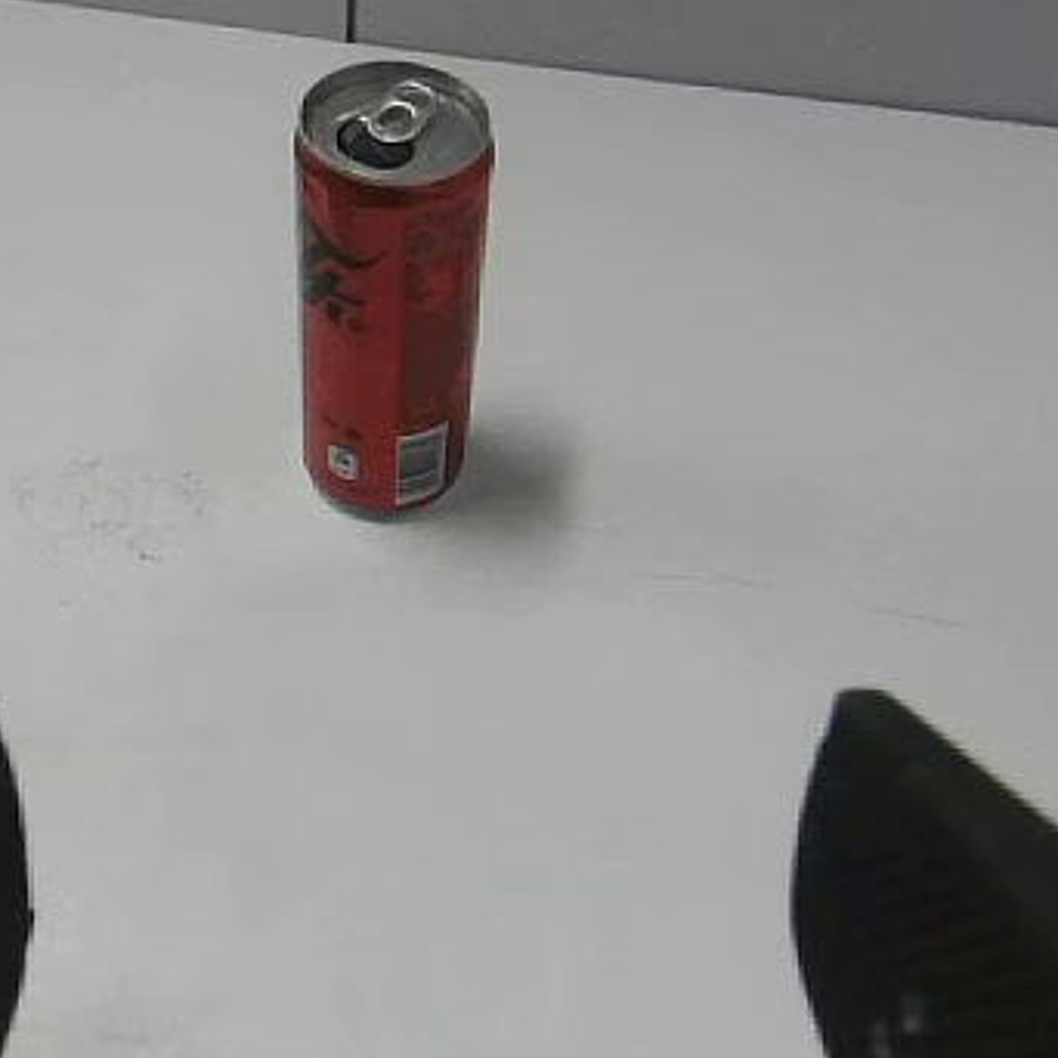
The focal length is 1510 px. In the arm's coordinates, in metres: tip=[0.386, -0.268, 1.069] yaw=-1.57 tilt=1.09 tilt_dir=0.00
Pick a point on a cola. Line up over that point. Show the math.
Cola: at (391, 295)
Going straight down, the gripper lands: below the picture
Error right in the picture ≈ -0.004 m
Error up in the picture ≈ 0.253 m
Picture right, in the arm's axes = (cos(yaw), sin(yaw)) = (cos(-1.57), sin(-1.57)) = (0.001, -1.000)
Picture up, in the arm's axes = (-sin(yaw), cos(yaw)) = (1.000, 0.001)
Move = error right × picture right + error up × picture up = -0.004 × (0.001, -1.000) + 0.253 × (1.000, 0.001) = (0.253, 0.004) m
Target = tip + move = (0.386, -0.268) + (0.253, 0.004) = (0.639, -0.264) m
Length of the move = √(0.253² + 0.004²) = 0.253 m
Lined up before moving (within 0.02 m)? 0.253 ≥ 0.02, so no
